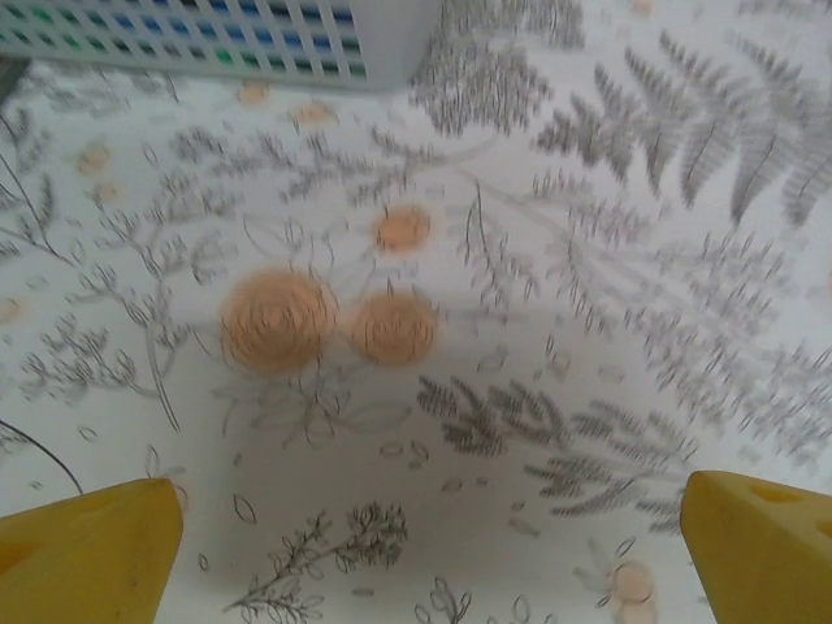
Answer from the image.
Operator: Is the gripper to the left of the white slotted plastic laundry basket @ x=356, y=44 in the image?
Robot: no
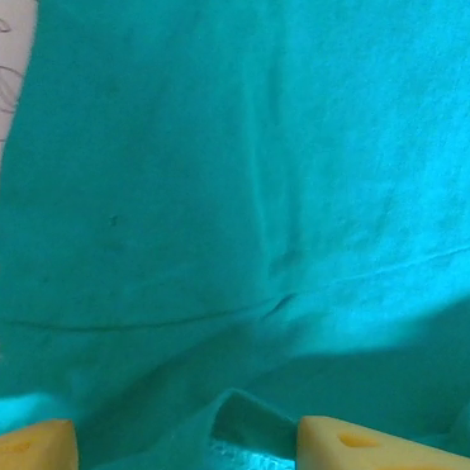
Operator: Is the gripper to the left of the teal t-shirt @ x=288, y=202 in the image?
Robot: yes
